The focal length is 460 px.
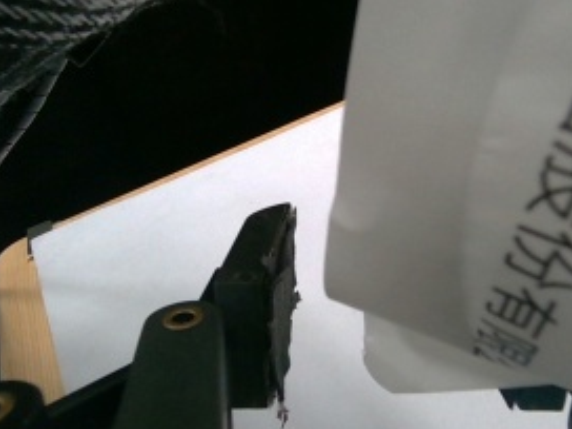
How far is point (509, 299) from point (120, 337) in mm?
258

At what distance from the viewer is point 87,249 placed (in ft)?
1.174

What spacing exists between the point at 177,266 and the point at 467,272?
10.91 inches

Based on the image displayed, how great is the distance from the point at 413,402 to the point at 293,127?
12.40 inches

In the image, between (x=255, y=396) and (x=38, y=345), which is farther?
(x=38, y=345)

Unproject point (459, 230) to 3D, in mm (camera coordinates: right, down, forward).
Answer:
(22, 2, 57)

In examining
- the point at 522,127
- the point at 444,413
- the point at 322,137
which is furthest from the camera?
the point at 322,137

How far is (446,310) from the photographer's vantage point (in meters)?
0.064

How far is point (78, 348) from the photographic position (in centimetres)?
27.7

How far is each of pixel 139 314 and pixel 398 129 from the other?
0.260 meters

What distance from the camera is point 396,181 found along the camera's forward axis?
0.197 ft

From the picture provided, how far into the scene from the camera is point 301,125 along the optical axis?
1.476 feet

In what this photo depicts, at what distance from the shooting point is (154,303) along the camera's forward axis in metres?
0.291

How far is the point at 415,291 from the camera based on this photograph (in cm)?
6.6

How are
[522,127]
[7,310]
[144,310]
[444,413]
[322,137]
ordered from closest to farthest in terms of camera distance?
1. [522,127]
2. [444,413]
3. [144,310]
4. [7,310]
5. [322,137]

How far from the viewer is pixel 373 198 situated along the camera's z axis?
6.3 cm

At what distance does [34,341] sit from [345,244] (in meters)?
0.297

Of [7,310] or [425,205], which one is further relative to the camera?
[7,310]

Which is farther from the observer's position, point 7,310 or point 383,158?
point 7,310

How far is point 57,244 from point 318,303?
22.6cm

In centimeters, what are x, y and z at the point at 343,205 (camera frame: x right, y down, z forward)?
(0.9, -0.1, 6.7)

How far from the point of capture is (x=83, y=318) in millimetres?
297

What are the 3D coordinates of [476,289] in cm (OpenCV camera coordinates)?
(2.6, 1.0, 5.9)
